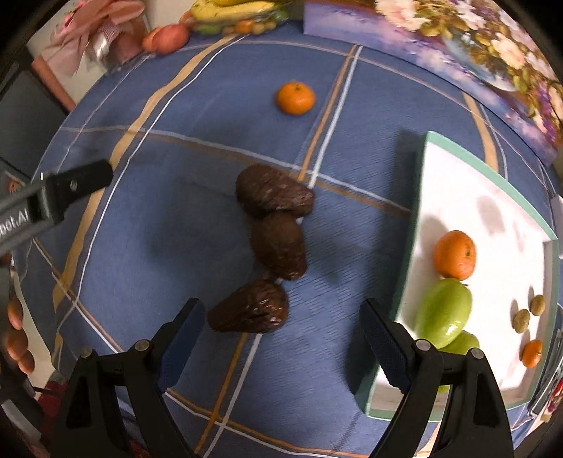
Input: What's the range from the camera to the spot at <452, 257>? A rough figure will do. Say it as you would aloud.
Output: one hundred fourteen millimetres
Input: What's the range from the camera to the spot at <293, 163>? A rough figure will do. Say it as you would aloud.
Output: one hundred sixty-nine millimetres
Input: What's the range from the camera to the loose tangerine at <295, 98>? A rough figure will do. Say it as you would aloud.
Output: one hundred sixty-three millimetres
Input: What's the range from the camera to the spot at <387, 155>? A rough figure will do. Say it as you would aloud.
Output: one hundred sixty-six millimetres
Input: What's the range from the camera to the spot at <368, 181>? A rough figure will do. Say it as you would aloud.
Output: one hundred sixty-two millimetres
